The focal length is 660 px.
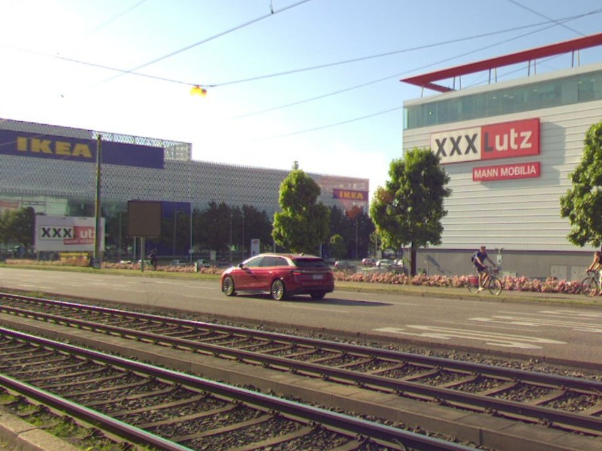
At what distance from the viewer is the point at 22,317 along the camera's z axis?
17802mm

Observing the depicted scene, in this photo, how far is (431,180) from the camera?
33.2 meters

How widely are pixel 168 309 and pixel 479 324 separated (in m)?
9.58

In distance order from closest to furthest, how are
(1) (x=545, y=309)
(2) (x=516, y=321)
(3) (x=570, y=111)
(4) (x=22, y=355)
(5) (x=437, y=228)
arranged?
(4) (x=22, y=355)
(2) (x=516, y=321)
(1) (x=545, y=309)
(5) (x=437, y=228)
(3) (x=570, y=111)

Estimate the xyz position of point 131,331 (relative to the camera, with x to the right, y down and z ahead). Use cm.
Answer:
(-357, 223, 1510)

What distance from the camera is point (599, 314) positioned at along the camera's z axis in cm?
1781

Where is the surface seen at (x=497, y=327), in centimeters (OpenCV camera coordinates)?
(446, 226, 1444)

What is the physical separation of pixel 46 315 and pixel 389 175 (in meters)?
19.6

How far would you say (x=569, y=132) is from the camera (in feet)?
241

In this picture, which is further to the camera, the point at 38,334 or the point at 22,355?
the point at 38,334

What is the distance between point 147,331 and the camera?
1489cm

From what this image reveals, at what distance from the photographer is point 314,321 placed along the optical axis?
1614cm

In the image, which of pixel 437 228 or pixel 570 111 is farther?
pixel 570 111

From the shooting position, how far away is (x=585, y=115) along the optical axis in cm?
7188

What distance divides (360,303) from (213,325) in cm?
791

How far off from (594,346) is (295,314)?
8936 millimetres

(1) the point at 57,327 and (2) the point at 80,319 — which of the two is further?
(2) the point at 80,319

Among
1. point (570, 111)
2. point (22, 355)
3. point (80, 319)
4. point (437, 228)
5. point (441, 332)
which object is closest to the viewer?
point (22, 355)

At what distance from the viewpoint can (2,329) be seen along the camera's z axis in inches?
618

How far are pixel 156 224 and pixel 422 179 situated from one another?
25439 mm

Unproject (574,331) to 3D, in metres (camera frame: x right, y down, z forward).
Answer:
(5.88, 2.24, 13.36)

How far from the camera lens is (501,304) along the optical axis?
70.4 ft

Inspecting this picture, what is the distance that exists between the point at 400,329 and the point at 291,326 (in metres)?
2.55
